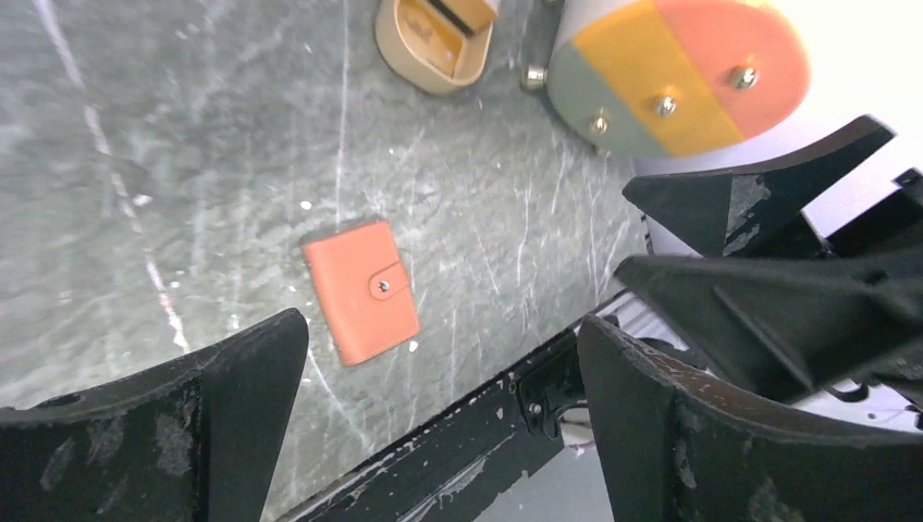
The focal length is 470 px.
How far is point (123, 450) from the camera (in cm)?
6.9
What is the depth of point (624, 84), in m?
0.477
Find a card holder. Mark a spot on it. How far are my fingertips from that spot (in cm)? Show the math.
Where the fingertips would meet: at (440, 319), depth ≈ 14.9 cm
Card holder: at (360, 276), depth ≈ 39.1 cm
Ahead = object depth - fingertip depth = 39.1 - 14.9 = 24.2 cm
Right of the fingertips ≈ -7.6 cm
Down from the fingertips ≈ -0.7 cm
Straight-line distance = sqrt(ahead^2 + right^2 + down^2) = sqrt(24.2^2 + (-7.6)^2 + (-0.7)^2) = 25.4 cm
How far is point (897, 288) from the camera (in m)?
0.148
